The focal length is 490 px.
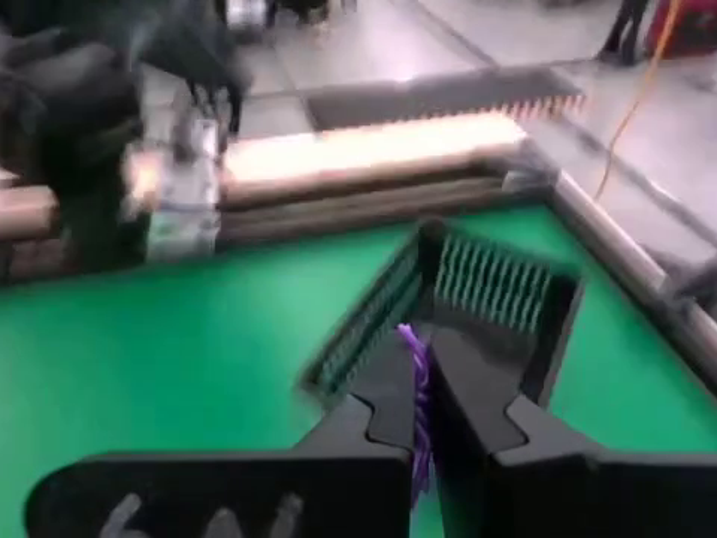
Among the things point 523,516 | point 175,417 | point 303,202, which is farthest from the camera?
point 303,202

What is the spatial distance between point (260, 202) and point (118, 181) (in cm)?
11.4

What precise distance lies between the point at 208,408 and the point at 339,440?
9.96 inches

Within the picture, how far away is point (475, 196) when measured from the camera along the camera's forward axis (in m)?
0.421

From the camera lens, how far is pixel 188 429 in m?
0.280

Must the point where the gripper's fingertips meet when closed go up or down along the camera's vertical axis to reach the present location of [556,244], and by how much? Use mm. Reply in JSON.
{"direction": "up", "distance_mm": 39}

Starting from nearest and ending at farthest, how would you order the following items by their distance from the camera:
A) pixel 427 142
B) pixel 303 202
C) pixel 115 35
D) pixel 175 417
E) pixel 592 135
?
pixel 115 35 → pixel 175 417 → pixel 303 202 → pixel 427 142 → pixel 592 135

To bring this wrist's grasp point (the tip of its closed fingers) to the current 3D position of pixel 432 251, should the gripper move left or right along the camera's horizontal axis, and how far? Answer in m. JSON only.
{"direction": "right", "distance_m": 0.037}

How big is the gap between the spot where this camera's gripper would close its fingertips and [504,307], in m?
0.233

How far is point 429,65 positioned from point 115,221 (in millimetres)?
3154

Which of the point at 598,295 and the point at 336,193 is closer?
the point at 598,295

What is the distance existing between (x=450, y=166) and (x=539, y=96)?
8.949 ft

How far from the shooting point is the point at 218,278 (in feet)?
1.235

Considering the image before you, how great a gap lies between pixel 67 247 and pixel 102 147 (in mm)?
105

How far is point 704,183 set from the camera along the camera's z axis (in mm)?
2161

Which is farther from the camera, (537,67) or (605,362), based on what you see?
(537,67)

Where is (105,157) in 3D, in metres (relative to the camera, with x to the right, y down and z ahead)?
(-0.165, -0.073, 0.321)

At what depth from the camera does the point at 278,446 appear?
270 millimetres

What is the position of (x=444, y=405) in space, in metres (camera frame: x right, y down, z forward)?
(0.014, 0.022, 0.078)

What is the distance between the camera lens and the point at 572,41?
140.00 inches

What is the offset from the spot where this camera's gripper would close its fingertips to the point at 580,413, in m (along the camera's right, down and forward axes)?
(0.116, 0.065, 0.170)

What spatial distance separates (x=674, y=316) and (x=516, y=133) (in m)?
0.286

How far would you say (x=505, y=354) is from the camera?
1.017ft

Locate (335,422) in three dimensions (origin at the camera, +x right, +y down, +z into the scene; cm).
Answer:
(-0.3, 2.1, 6.6)

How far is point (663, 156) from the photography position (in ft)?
7.714

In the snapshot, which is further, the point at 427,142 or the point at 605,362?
the point at 427,142

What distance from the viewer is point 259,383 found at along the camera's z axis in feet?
0.994
